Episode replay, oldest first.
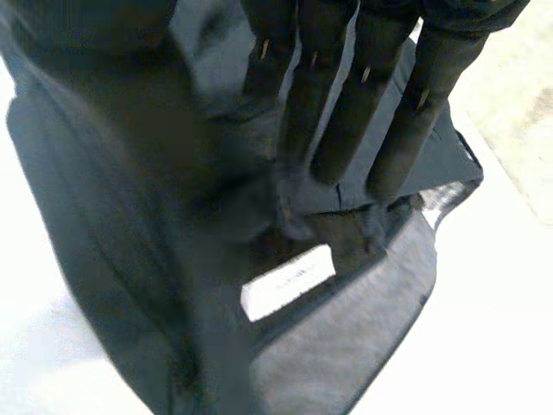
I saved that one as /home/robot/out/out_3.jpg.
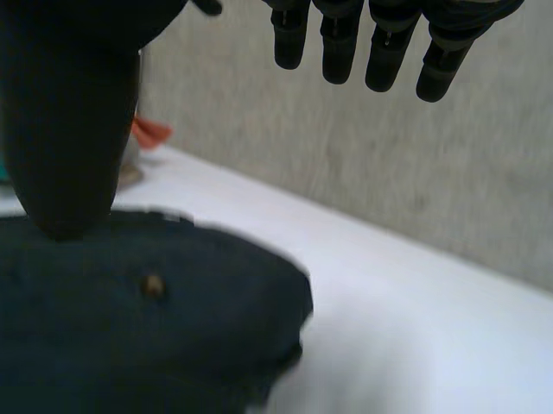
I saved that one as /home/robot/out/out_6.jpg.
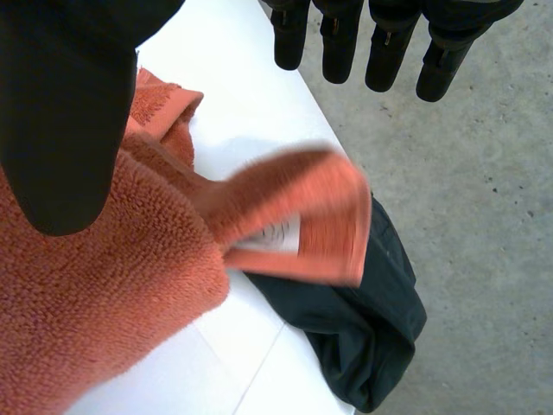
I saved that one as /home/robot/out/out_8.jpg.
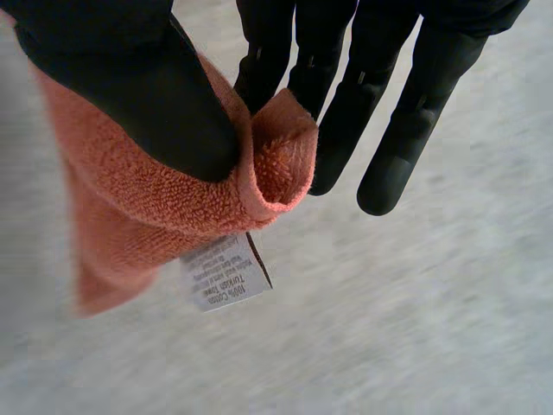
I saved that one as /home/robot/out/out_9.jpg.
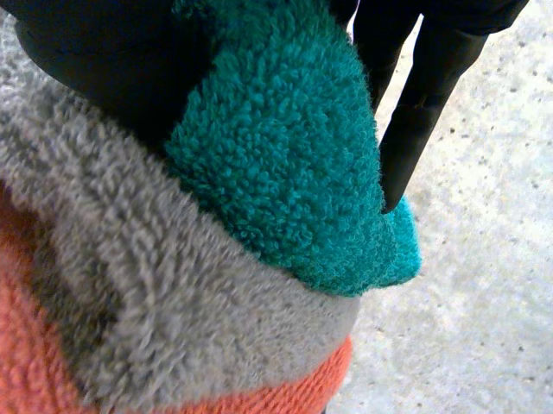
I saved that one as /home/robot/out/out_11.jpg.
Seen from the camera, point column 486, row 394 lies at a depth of 46.3 cm.
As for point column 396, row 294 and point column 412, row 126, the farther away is point column 396, row 294.
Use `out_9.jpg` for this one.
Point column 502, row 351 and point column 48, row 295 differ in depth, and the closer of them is point column 48, row 295.
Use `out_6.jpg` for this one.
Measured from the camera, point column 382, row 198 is 64.5 cm away.
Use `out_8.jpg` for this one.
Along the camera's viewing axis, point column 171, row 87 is 25.3 cm out.
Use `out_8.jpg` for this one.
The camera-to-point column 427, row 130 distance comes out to 63.3 cm.
